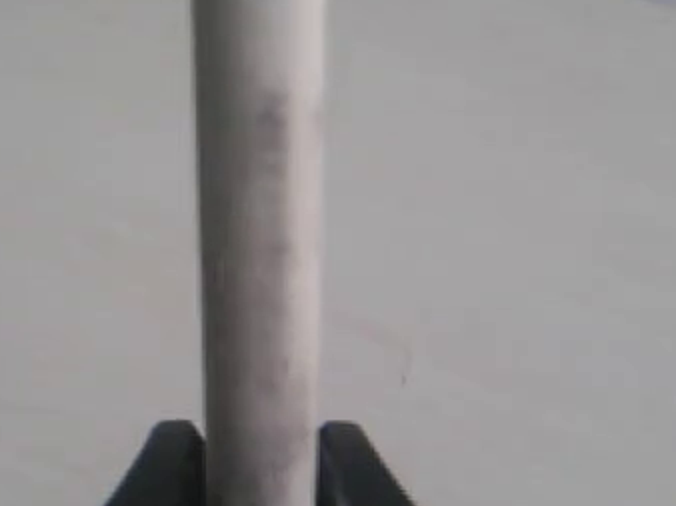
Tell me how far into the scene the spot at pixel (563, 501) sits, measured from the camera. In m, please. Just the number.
0.28
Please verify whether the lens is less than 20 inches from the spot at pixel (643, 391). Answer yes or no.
Yes.
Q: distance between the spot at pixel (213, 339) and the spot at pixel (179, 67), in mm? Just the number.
310
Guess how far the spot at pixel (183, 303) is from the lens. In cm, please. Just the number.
30
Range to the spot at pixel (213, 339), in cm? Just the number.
8
